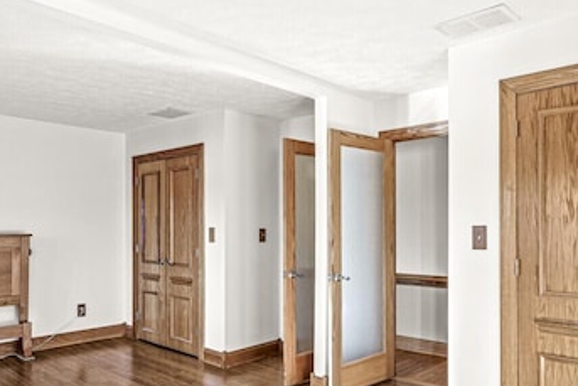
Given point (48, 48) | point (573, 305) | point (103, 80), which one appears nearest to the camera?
point (573, 305)

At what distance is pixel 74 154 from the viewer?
19.8ft

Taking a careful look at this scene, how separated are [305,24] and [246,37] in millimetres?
410

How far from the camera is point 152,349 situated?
18.5ft

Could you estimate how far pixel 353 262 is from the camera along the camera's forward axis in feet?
13.9

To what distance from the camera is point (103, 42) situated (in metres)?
3.34

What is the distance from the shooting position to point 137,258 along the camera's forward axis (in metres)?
6.17

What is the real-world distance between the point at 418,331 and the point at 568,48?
3.47m

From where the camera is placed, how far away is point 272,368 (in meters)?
4.89

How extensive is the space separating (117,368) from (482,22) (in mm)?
4210

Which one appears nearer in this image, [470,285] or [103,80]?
[470,285]

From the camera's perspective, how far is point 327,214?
405 cm

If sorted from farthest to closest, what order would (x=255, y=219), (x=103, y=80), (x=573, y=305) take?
1. (x=255, y=219)
2. (x=103, y=80)
3. (x=573, y=305)

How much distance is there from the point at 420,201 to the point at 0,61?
13.0ft

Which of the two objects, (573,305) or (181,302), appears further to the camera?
(181,302)

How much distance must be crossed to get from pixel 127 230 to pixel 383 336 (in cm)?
342

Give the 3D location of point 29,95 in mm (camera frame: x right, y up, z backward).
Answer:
(-2212, 821, -4677)

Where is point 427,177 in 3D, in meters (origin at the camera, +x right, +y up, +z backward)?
(1.47, 0.15, -5.52)

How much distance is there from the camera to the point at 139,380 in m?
4.51

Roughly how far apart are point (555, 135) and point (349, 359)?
231cm

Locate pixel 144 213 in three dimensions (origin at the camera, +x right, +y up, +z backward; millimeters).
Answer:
(-1662, -248, -6135)

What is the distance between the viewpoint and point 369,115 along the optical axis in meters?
4.56

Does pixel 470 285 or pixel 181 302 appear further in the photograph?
pixel 181 302
